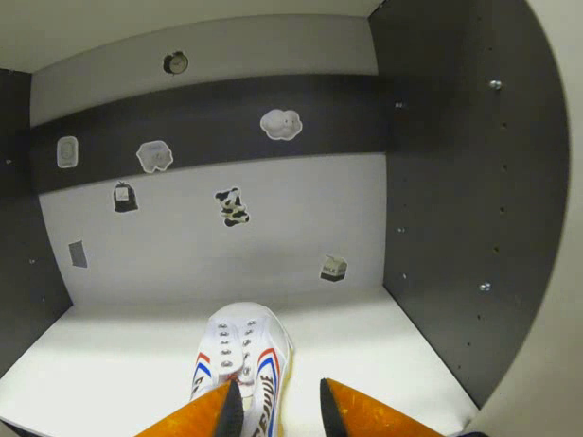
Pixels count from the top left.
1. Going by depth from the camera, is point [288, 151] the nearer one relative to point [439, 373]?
no
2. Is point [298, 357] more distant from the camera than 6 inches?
yes
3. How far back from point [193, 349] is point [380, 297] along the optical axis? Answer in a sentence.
The range offset of point [380, 297] beyond point [193, 349] is 3.4 inches.
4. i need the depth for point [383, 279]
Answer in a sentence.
The estimated depth of point [383, 279] from the camera is 15.6 inches.
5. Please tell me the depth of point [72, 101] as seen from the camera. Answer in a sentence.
From where the picture was taken, point [72, 101] is about 11.4 inches away.
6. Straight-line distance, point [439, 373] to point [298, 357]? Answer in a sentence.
The segment joining point [439, 373] and point [298, 357] has a length of 5.5 inches.
